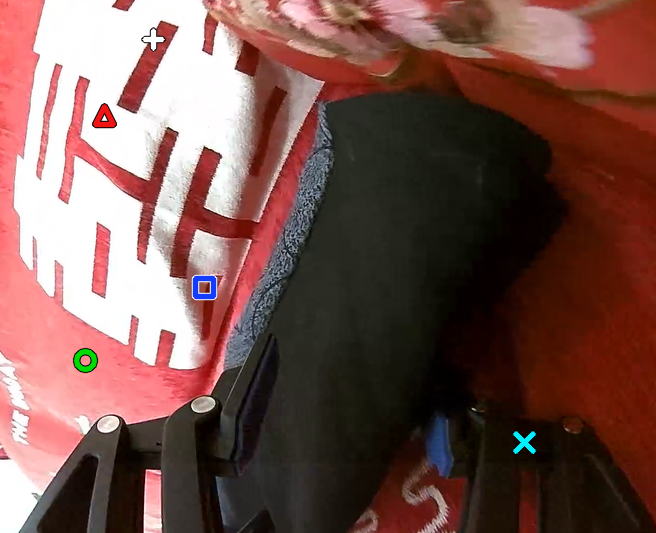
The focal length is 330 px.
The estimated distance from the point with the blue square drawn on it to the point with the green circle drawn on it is 19 cm.
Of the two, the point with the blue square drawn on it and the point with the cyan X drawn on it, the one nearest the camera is the point with the cyan X drawn on it.
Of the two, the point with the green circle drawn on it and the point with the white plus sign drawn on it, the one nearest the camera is the point with the white plus sign drawn on it.
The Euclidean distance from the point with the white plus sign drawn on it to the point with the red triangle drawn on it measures 7 cm.
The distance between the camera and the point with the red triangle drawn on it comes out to 20 cm.
